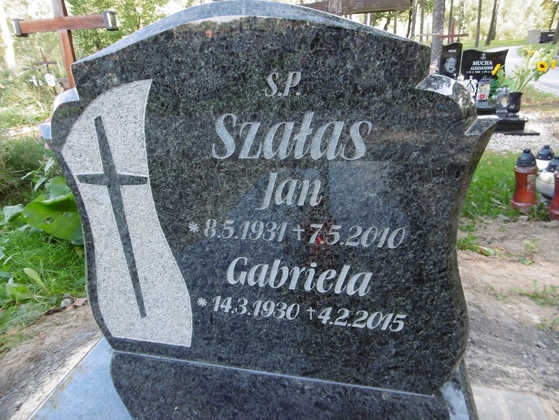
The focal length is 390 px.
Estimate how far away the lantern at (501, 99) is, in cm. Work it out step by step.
Edges: (503, 86), (500, 117)
Actual span: about 38.0 cm
Span in the image = sqrt((503 - 500)^2 + (117 - 86)^2) = 31 px
Depth = focal length * actual span / span in the image = 390 * 38.0 / 31 = 478.1 cm
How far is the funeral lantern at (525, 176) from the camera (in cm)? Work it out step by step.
Edges: (529, 148), (523, 212)
Actual span: about 32.6 cm
Span in the image = sqrt((529 - 523)^2 + (212 - 148)^2) = 64 px
Depth = focal length * actual span / span in the image = 390 * 32.6 / 64 = 198.7 cm
